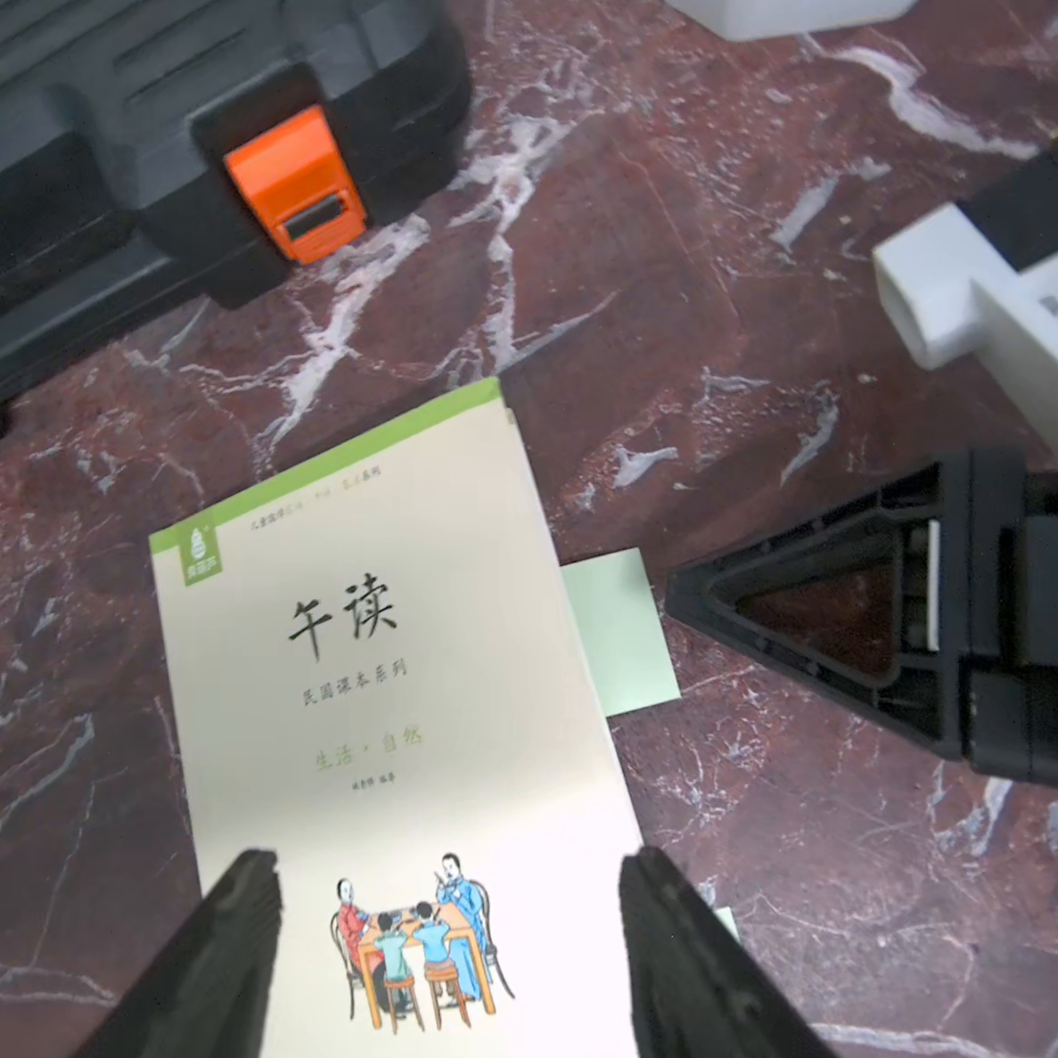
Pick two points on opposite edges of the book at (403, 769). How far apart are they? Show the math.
Real size ~ 16.2 cm
Edge pixels: (192, 833), (600, 710)
Apparent size = sqrt((600 - 192)**2 + (833 - 710)**2) = 426 px
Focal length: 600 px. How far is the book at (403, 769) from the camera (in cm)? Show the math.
Distance = focal length * real size / apparent size = 600 * 16.2 / 426 = 22.8 cm
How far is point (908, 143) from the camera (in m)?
0.230
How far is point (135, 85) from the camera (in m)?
0.203
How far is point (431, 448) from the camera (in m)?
0.242
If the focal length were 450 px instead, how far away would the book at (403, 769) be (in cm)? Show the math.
Distance = focal length * real size / apparent size = 450 * 16.2 / 426 = 17.1 cm
